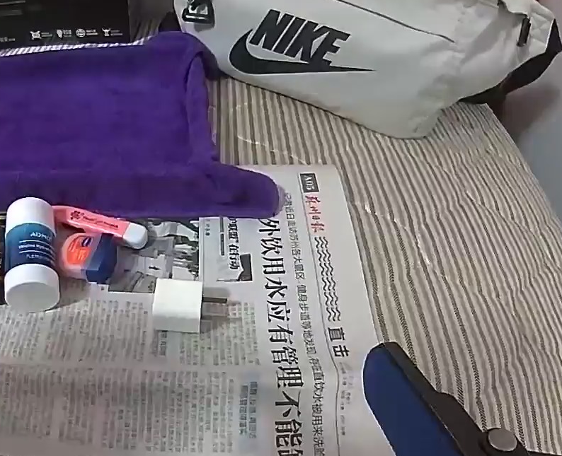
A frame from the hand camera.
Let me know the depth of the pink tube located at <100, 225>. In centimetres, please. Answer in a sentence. The z-distance from the camera to the pink tube located at <100, 225> is 28.8 centimetres.
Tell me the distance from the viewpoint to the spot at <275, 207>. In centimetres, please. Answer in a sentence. In camera coordinates, the spot at <275, 207> has a depth of 32.8 centimetres.
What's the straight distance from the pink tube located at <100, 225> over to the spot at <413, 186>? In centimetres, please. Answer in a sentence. Between the pink tube located at <100, 225> and the spot at <413, 186>, the distance is 27.0 centimetres.
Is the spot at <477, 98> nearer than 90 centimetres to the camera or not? Yes
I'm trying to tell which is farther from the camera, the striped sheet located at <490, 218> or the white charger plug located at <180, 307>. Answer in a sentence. Of the striped sheet located at <490, 218> and the white charger plug located at <180, 307>, the more remote from the camera is the striped sheet.
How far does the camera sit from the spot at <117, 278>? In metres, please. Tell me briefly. The depth of the spot at <117, 278> is 0.275 metres.
